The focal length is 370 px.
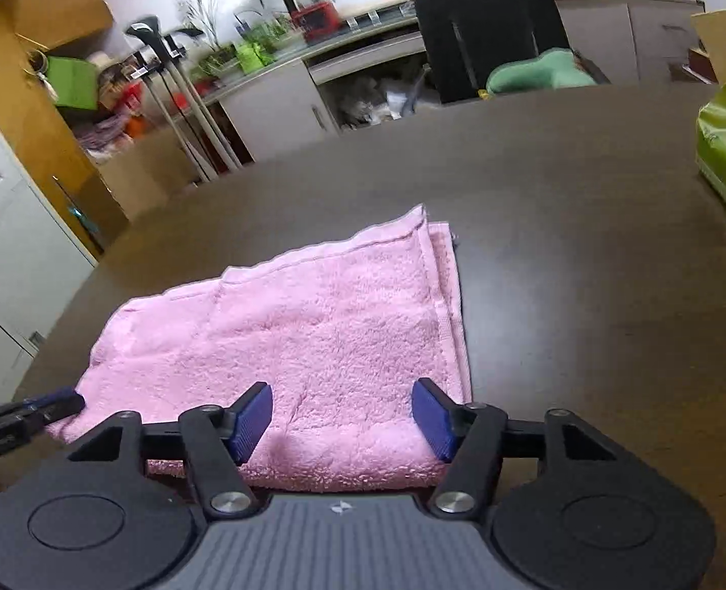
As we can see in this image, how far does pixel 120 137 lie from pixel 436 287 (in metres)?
2.145

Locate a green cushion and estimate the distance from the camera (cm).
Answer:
(540, 72), 80.6 cm

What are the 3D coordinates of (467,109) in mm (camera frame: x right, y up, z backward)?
(122, 213, -386)

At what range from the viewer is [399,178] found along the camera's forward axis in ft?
1.054

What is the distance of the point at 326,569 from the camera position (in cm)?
4.2

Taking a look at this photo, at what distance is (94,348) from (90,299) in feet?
0.683

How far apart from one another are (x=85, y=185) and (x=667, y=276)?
1.723 meters

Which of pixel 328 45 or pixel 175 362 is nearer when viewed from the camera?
pixel 175 362

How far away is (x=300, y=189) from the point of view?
38.1cm

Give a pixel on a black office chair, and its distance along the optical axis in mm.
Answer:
(488,37), 897 mm

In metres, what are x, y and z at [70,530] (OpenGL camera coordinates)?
(-0.045, -0.037, -0.037)

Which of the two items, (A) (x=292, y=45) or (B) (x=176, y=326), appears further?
(A) (x=292, y=45)

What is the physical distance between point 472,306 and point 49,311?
128.4 centimetres

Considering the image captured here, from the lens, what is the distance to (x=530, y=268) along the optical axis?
0.652ft

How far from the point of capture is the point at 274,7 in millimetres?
1451

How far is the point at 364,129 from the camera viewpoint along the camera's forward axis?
44.5 centimetres

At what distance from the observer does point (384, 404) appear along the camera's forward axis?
0.488 ft

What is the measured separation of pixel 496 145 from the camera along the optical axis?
0.307m
